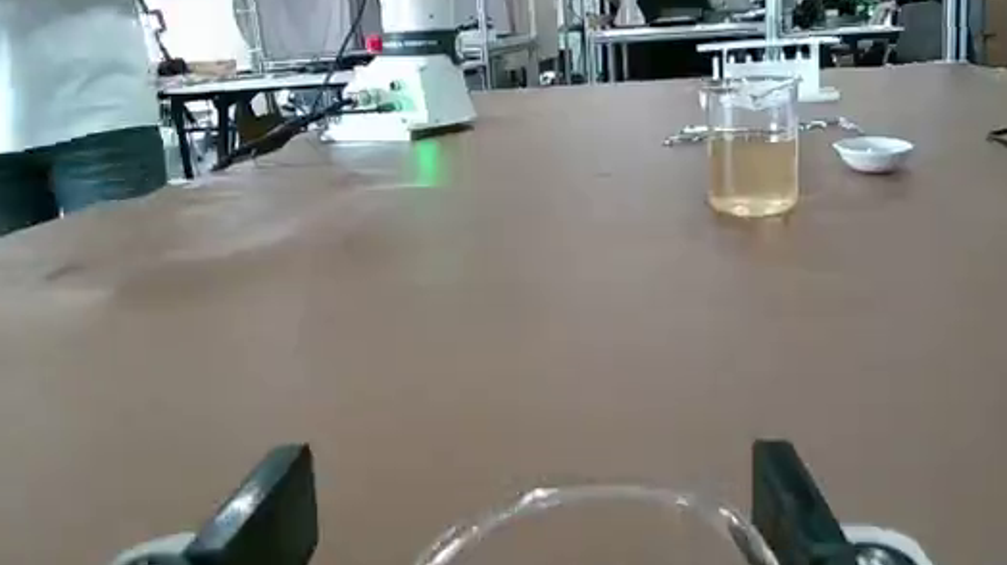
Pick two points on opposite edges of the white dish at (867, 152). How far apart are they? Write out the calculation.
Actual size ≈ 5.9 cm
Edges: (840, 155), (909, 155)
Size in the image = 909 − 840 = 69 px
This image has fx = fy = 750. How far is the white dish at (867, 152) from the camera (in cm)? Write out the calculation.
Depth = focal length × actual size ÷ size in the image = 750 × 5.9 ÷ 69 = 64.1 cm
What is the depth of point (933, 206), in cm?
56.2
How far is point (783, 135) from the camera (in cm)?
56.4
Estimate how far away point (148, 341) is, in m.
0.41
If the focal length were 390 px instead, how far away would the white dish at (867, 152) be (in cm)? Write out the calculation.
Depth = focal length × actual size ÷ size in the image = 390 × 5.9 ÷ 69 = 33.3 cm
